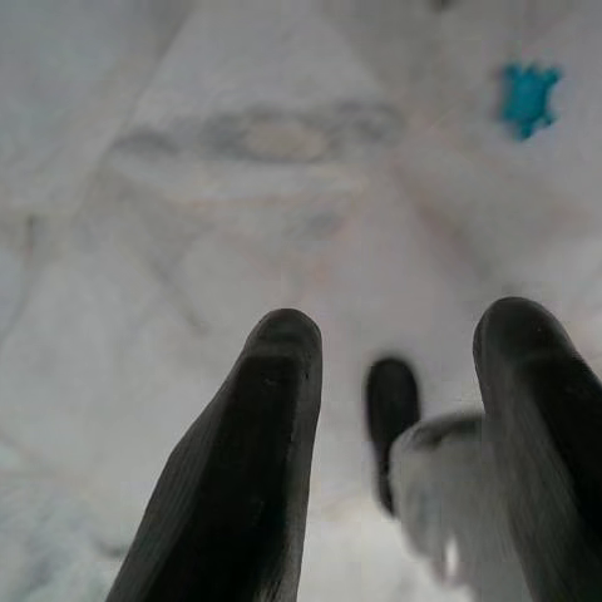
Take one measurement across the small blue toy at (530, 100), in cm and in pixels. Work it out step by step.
Actual span ≈ 9.3 cm
Opposite edges: (528, 137), (532, 64)
Span in the image = √((532 - 528)² + (137 - 64)²) = 73 px
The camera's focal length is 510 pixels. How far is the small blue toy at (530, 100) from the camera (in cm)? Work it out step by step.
Distance from the camera = focal length · actual span / span in the image = 510 · 9.3 / 73 = 65.0 cm
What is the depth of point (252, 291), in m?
0.649
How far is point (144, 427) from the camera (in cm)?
64.9
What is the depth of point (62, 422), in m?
0.652
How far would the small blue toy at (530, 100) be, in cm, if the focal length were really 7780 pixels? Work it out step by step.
Distance from the camera = focal length · actual span / span in the image = 7780 · 9.3 / 73 = 991.2 cm
